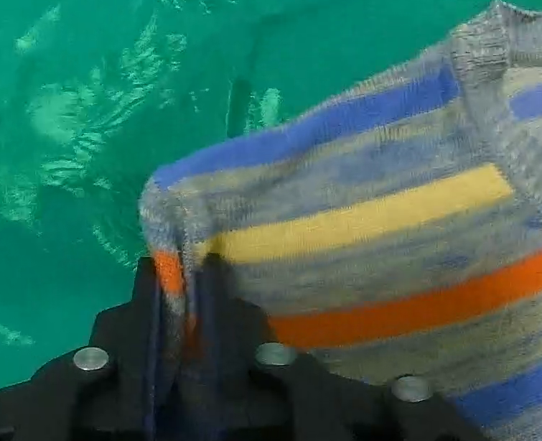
Input: How far back from the lens is the spot at pixel <154, 298>? Use m.
Output: 0.093
Input: Does the photo show a small striped shirt?
Output: Yes.
